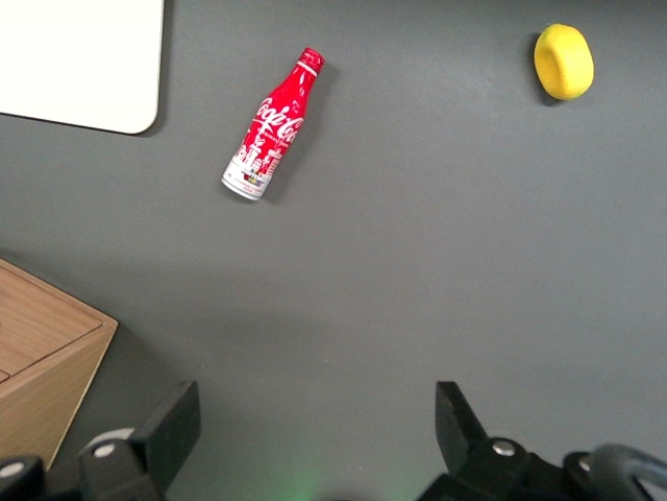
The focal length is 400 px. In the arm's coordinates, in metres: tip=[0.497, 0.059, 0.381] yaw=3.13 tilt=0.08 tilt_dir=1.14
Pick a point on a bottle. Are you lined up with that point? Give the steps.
Bottle: at (271, 125)
Spot straight below the gripper: (341, 233)
Offset right in the picture ≈ -0.075 m
Offset up in the picture ≈ 0.134 m
Picture right, in the arm's axes = (cos(yaw), sin(yaw)) = (cos(3.13), sin(3.13)) = (-1.000, 0.012)
Picture up, in the arm's axes = (-sin(yaw), cos(yaw)) = (-0.012, -1.000)
Move = offset right * picture right + offset up * picture up = -0.075 * (-1.000, 0.012) + 0.134 * (-0.012, -1.000) = (0.073, -0.135) m
Goal = tip + move = (0.497, 0.059) + (0.073, -0.135) = (0.570, -0.076) m
Length of the move = sqrt(0.073^2 + (-0.135)^2) = 0.153 m
Lined up (within 0.02 m)? 0.153 >= 0.02, so no
